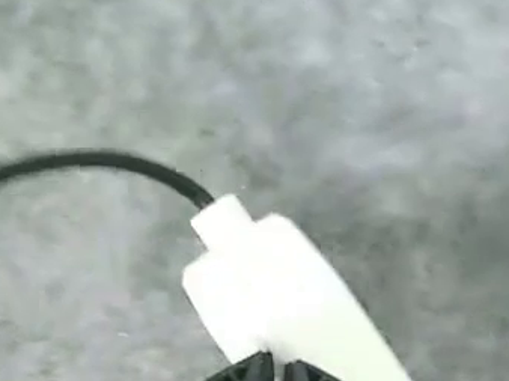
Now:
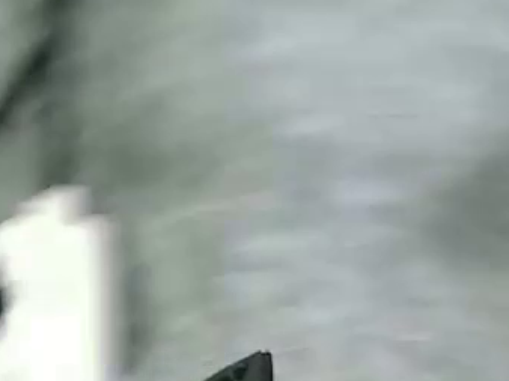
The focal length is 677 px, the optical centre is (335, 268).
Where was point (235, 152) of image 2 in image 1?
[232, 64]
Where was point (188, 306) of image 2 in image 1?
[136, 257]
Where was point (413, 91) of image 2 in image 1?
[481, 25]
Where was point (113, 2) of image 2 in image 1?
out of view
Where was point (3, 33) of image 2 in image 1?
out of view
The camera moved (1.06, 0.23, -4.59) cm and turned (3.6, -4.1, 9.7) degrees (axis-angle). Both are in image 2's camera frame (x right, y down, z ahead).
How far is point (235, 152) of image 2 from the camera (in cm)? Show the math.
Same point in image 1: (232, 64)
Lens distortion: small
Without the rotation = (232, 64) rotated by (-3.6, 4.1, -9.7) degrees = (254, 127)
Parallax in y = 127 - 152 = -25 px
Pixels from centre = 127 - 268 = -141 px
Depth = (focal length · move down - pixels from centre · move ahead) / parallax = (677 · 0.23 - (-141) · (-4.59)) / (-25) = (155.71 - 647.19) / (-25) = -491.48 / (-25) = 19.7 cm
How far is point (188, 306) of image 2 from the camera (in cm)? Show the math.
Same point in image 1: (136, 257)
Lens distortion: small
Without the rotation = (136, 257) rotated by (-3.6, 4.1, -9.7) degrees = (192, 328)
Parallax in y = 328 - 306 = 22 px
Pixels from centre = 328 - 268 = 60 px
Depth = (focal length · move down - pixels from centre · move ahead) / parallax = (677 · 0.23 - 60 · (-4.59)) / 22 = (155.71 - (-275.4)) / 22 = 431.11 / 22 = 19.6 cm
